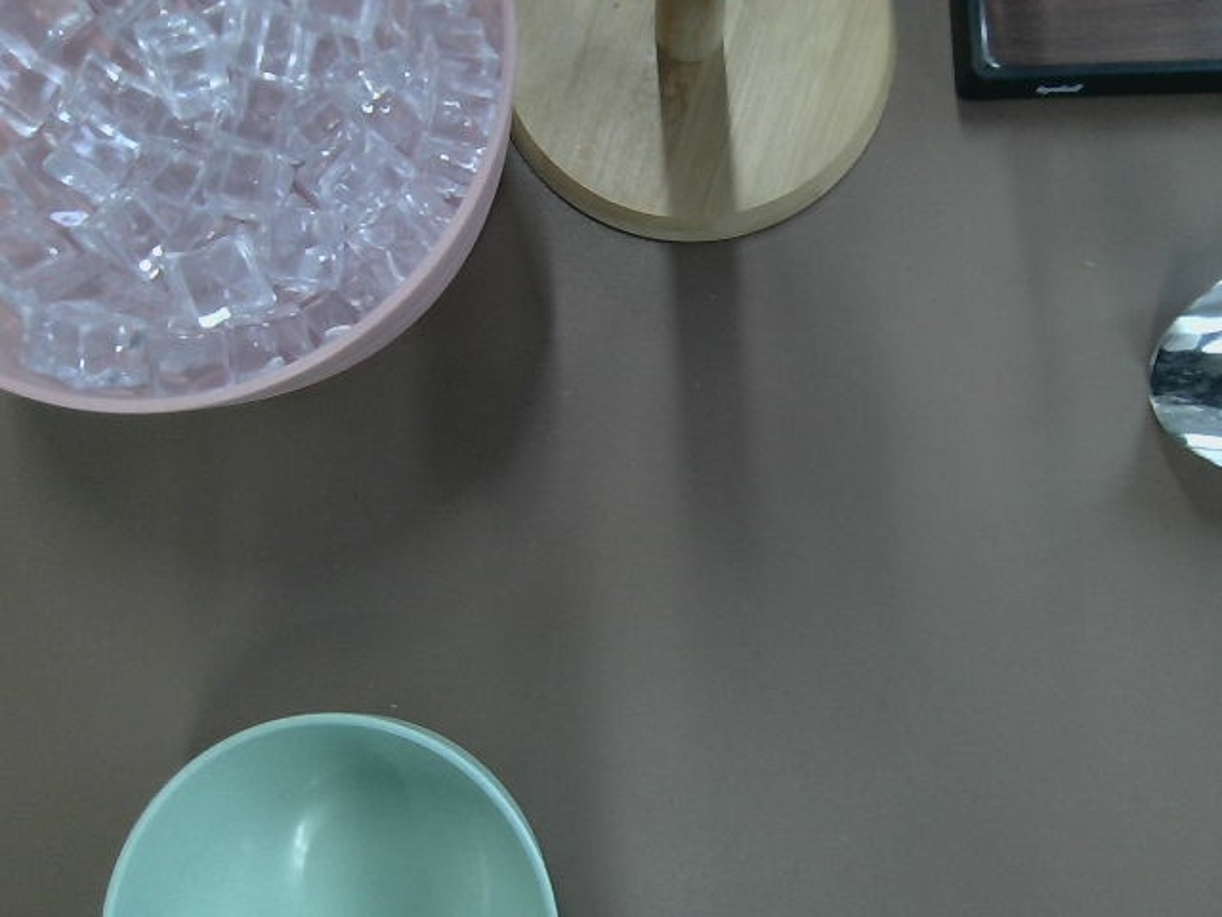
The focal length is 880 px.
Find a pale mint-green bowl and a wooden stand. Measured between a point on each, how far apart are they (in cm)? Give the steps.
Pale mint-green bowl: at (319, 812), depth ≈ 31.1 cm
Wooden stand: at (684, 119), depth ≈ 32.1 cm
Difference in the image plane ≈ 27.9 cm
Depth difference = 32.1 − 31.1 = 1.0 cm
Total distance = √(difference in the image plane² + depth difference²) = √(27.9² + 1.0²) = 27.9 cm
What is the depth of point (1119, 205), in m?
0.32
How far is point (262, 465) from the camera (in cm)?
32.3
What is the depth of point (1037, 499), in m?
0.31
